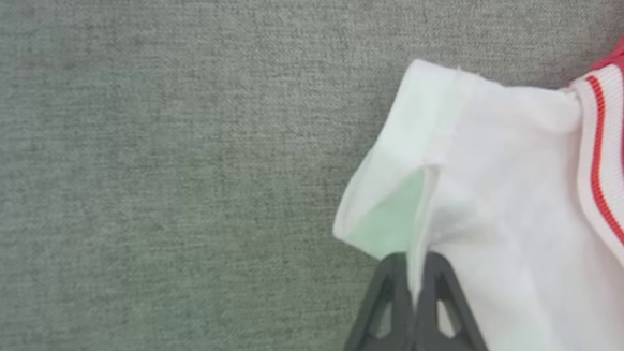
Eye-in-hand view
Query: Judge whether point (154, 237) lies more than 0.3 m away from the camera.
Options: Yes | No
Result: No
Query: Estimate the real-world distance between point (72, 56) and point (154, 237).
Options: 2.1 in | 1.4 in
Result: 2.1 in
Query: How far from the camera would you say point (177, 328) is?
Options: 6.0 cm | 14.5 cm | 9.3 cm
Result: 14.5 cm
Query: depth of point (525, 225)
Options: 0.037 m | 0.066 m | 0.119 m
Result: 0.119 m
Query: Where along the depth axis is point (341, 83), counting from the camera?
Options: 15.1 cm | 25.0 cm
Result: 15.1 cm
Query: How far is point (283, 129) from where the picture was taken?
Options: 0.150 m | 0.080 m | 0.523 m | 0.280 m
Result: 0.150 m
